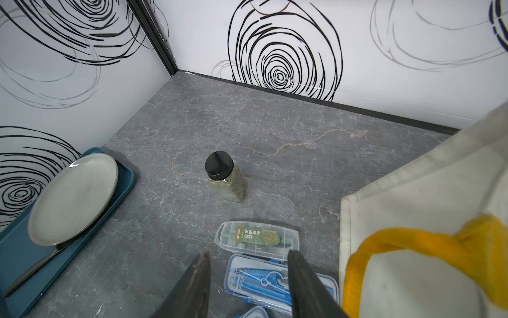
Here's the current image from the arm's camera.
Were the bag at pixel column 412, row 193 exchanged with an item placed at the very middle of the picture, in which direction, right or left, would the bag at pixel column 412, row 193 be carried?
Left
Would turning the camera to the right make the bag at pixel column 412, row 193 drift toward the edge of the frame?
No
